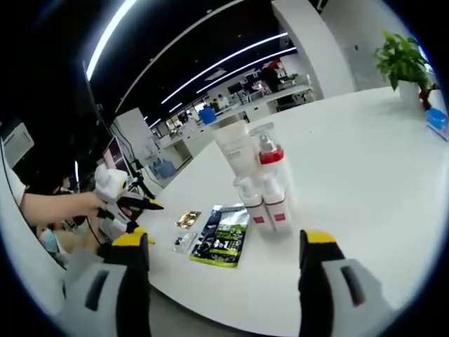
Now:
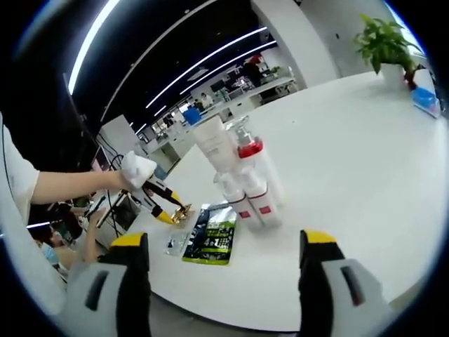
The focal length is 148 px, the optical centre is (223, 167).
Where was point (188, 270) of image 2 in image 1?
[194, 270]
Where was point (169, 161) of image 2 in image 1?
[180, 159]
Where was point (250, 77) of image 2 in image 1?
[267, 82]
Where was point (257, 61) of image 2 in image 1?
[275, 66]
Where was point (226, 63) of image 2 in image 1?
[244, 66]
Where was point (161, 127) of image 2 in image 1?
[175, 124]
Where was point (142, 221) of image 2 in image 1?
[150, 215]
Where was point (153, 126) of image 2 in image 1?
[168, 122]
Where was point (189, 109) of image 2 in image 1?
[205, 108]
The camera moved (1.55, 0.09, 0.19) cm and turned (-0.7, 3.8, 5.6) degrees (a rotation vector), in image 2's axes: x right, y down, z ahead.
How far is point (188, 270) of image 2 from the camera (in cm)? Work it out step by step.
Match in image 1: (194, 270)
Lens distortion: too large to triangulate
Depth by eye ~ 22.4 cm
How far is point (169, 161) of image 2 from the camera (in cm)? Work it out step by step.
Match in image 1: (180, 159)
Lens distortion: small
Without the rotation = (180, 159) rotated by (0.7, -3.8, -5.6) degrees = (168, 162)
Parallax in x = 168 - 169 = -1 px, too small to triangulate
Depth by eye ~ 367.9 cm
